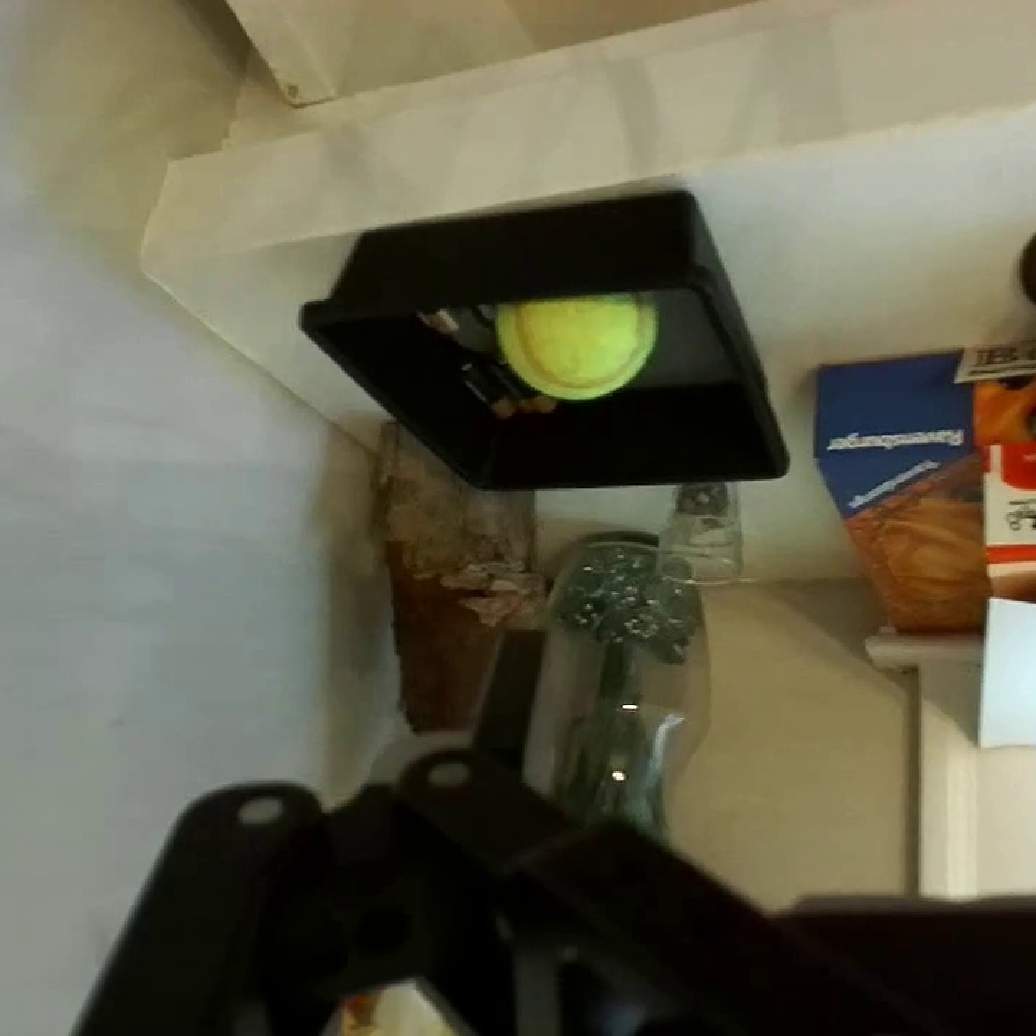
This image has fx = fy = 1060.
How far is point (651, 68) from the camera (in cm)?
38.9
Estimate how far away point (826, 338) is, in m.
0.466
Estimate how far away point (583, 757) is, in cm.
69.7
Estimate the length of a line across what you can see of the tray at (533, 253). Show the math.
Physical size ~ 17.2 cm
Edge pixels: (353, 380), (749, 331)
Apparent size = sqrt((749 - 353)**2 + (380 - 331)**2) = 399 px
